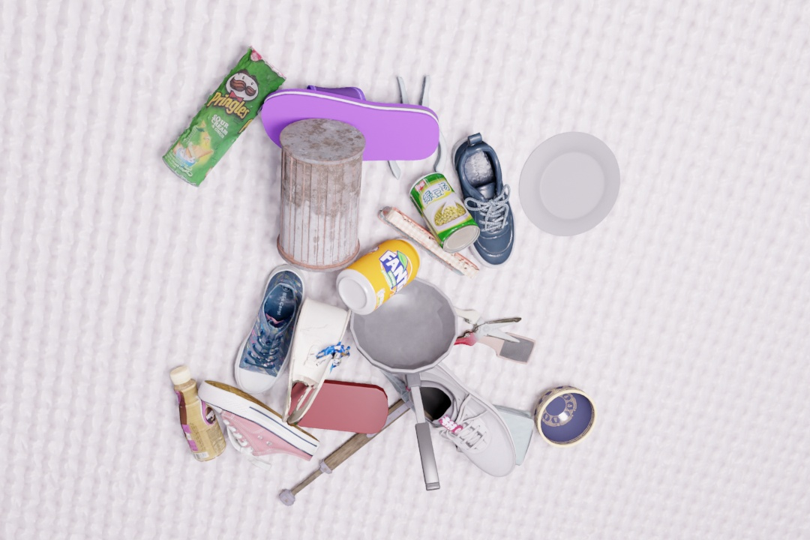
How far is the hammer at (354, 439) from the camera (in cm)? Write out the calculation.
Opposite edges: (278, 494), (438, 477)
Actual size across the line of sight ~ 29.1 cm
Apparent size = sqrt((438 - 278)**2 + (494 - 477)**2) = 161 px
Focal length ~ 690 px
Distance from the camera = focal length * actual size / apparent size = 690 * 29.1 / 161 = 124.7 cm
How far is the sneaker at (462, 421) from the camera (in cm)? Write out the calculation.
Opposite edges: (420, 378), (516, 459)
Actual size across the line of sight ~ 21.4 cm
Apparent size = sqrt((516 - 420)**2 + (459 - 378)**2) = 126 px
Distance from the camera = focal length * actual size / apparent size = 690 * 21.4 / 126 = 117.2 cm
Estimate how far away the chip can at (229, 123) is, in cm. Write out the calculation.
Opposite edges: (267, 63), (176, 174)
Actual size across the line of sight ~ 21.8 cm
Apparent size = sqrt((267 - 176)**2 + (174 - 63)**2) = 144 px
Distance from the camera = focal length * actual size / apparent size = 690 * 21.8 / 144 = 104.5 cm
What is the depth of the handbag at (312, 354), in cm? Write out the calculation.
Opposite edges: (318, 301), (293, 424)
Actual size across the line of sight ~ 19.8 cm
Apparent size = sqrt((318 - 293)**2 + (424 - 301)**2) = 126 px
Distance from the camera = focal length * actual size / apparent size = 690 * 19.8 / 126 = 108.4 cm
